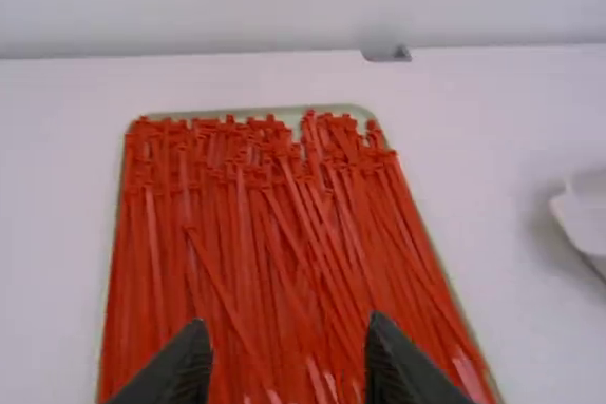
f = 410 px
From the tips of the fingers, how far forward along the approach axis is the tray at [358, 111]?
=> 38 cm more.
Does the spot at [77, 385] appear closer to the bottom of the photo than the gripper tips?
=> Yes.
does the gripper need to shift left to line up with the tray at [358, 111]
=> no
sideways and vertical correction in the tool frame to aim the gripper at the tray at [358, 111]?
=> It's 8 cm to the right and 5 cm down in the gripper's frame.
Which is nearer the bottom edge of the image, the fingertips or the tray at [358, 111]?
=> The fingertips are closer to the bottom edge than the tray at [358, 111].
